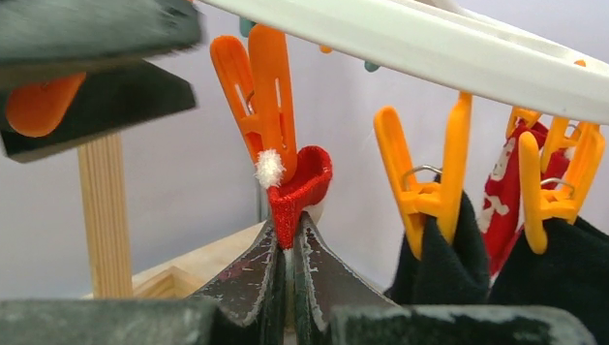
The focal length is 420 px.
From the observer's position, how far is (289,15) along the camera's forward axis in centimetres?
10.9

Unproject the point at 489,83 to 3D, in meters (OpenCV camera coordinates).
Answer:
(0.053, -0.026, 0.120)

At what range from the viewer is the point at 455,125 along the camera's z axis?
0.130 metres

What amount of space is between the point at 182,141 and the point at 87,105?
23.68 inches

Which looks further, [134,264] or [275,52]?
[134,264]

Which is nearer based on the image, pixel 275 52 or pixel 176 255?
pixel 275 52

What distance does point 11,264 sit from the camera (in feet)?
2.055

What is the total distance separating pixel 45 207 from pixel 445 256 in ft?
2.177

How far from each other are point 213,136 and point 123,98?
63.1cm

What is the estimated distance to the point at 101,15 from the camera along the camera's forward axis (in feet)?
0.342

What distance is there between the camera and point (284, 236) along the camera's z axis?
0.117 metres

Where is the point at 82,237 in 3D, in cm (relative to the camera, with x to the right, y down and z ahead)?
(-36.6, 10.7, 68.8)

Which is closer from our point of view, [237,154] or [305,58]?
[305,58]

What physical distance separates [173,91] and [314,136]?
602mm

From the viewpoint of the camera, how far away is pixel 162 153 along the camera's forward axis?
73.3 cm

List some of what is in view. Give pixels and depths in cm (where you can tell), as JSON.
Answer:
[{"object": "orange clip", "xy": [265, 97], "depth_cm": 12.5}, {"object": "red-white sock", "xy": [502, 187]}]

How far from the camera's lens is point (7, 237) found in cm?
61.2

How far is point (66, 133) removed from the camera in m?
0.165
